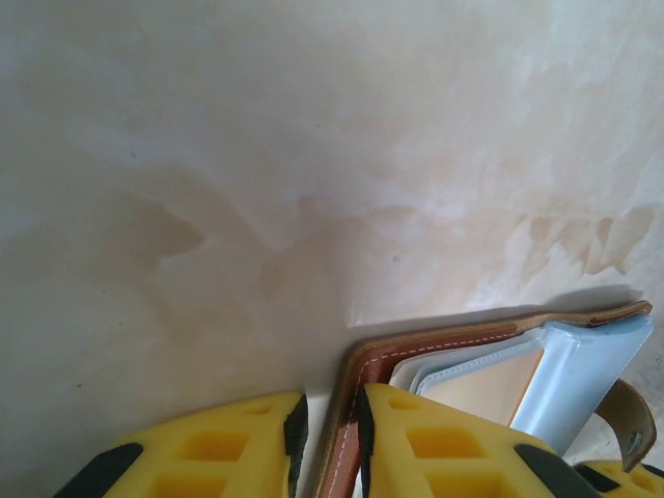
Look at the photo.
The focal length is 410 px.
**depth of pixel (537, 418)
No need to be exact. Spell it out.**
six inches

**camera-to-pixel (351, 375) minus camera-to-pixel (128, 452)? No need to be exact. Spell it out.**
one inch

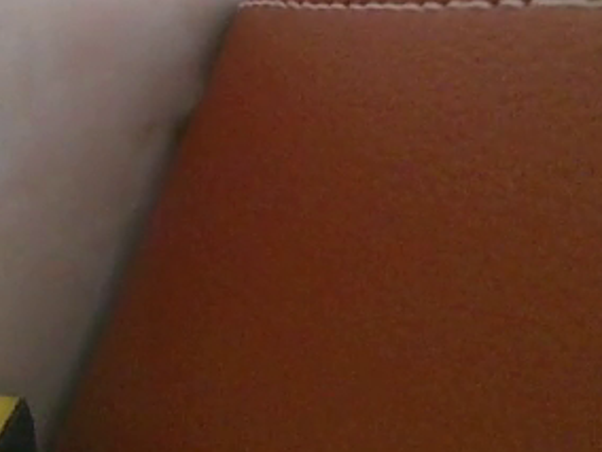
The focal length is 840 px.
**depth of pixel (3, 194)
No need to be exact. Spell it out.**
three inches

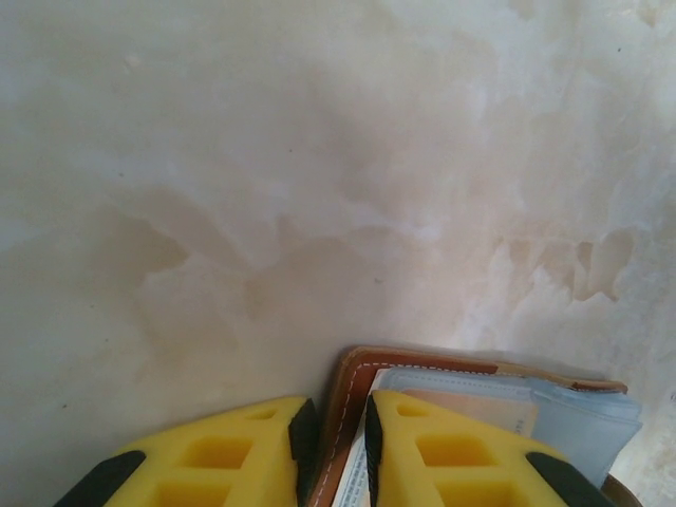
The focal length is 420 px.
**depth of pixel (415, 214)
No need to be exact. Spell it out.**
four inches

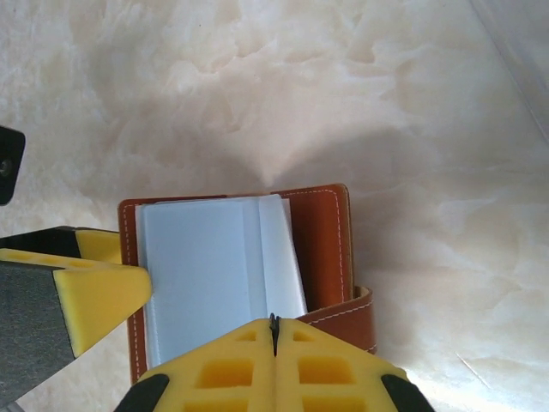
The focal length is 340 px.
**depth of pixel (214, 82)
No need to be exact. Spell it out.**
nine inches

